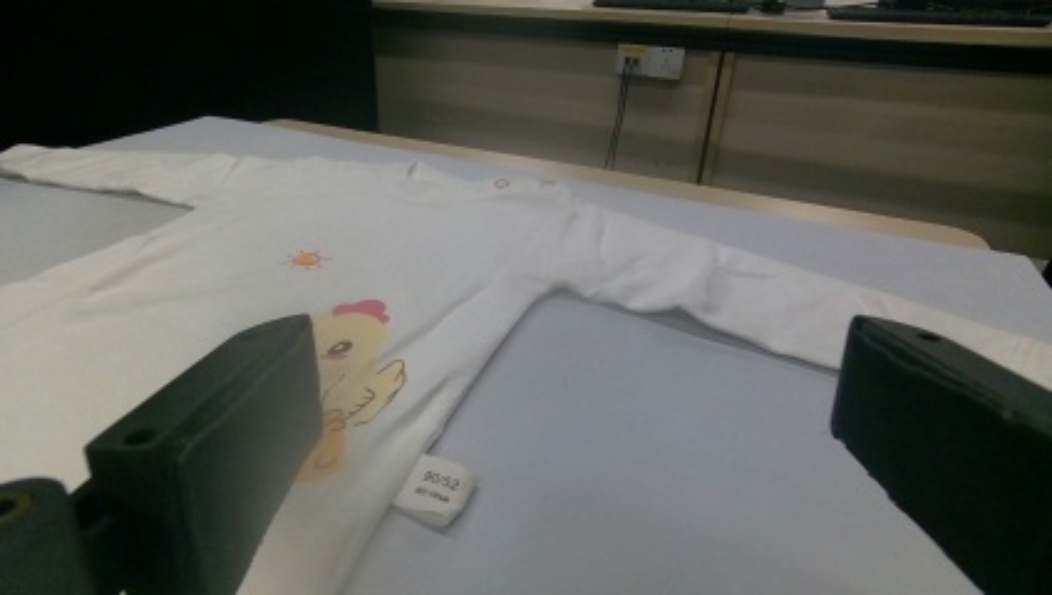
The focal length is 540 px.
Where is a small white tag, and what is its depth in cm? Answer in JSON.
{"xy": [435, 489], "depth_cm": 18.3}
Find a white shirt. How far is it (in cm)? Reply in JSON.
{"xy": [224, 308], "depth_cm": 27.9}
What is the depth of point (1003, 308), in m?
0.298
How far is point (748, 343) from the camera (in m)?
0.265
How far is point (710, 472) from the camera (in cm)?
19.6
